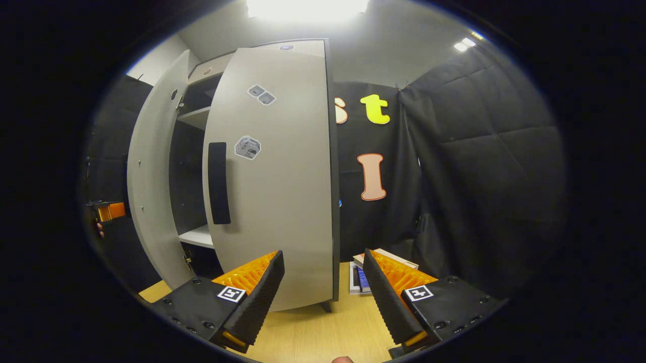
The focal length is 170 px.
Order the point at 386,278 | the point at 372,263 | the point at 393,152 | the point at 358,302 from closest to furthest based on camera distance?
the point at 386,278
the point at 372,263
the point at 358,302
the point at 393,152

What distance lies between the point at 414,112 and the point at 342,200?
2.751 ft

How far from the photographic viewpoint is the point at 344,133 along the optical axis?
0.973 metres

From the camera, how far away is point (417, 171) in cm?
92.7

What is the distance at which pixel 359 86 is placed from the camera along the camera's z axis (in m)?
1.007

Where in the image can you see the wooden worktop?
[313, 337]

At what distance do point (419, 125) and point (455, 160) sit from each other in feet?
1.250

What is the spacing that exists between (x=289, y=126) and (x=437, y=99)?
0.906 meters

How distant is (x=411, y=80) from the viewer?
0.901m

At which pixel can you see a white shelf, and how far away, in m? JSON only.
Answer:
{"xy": [198, 236], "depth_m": 0.379}

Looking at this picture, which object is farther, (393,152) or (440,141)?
(393,152)

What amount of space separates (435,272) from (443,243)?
0.235m

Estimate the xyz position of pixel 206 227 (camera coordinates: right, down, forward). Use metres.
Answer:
(-0.458, 0.184, 0.485)

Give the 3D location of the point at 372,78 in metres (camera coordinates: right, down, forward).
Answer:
(0.402, -1.018, 1.028)

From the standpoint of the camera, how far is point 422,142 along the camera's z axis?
84.6 centimetres

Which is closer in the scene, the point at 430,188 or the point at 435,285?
the point at 435,285

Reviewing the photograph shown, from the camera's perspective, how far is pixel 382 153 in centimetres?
97.7

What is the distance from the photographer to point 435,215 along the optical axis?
794 mm

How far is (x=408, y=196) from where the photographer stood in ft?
3.128
